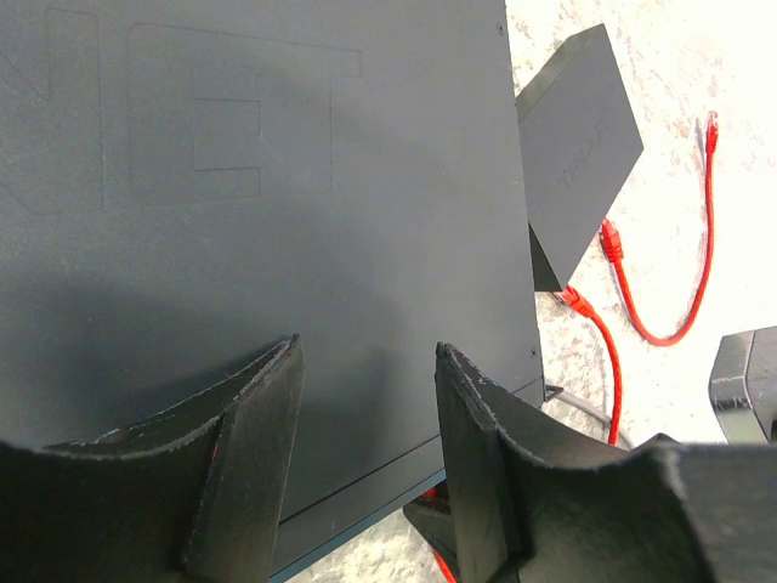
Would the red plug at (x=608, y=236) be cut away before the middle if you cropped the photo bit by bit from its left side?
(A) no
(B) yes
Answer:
(A) no
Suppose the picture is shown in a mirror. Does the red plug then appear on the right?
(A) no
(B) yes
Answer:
(A) no
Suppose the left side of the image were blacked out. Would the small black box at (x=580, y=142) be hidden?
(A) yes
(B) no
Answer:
(B) no
